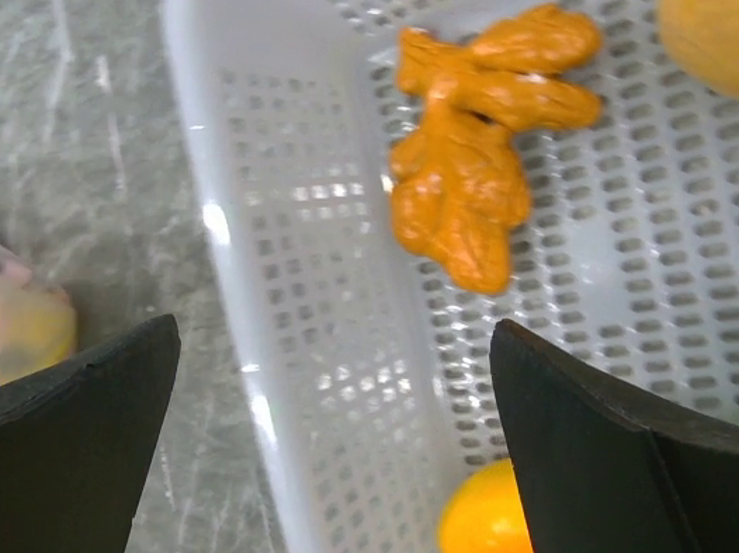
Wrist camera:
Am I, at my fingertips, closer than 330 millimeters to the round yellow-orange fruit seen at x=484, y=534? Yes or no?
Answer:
Yes.
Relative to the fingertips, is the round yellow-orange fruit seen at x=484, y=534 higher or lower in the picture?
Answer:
Lower.
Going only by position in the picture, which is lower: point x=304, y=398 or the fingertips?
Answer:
Point x=304, y=398.
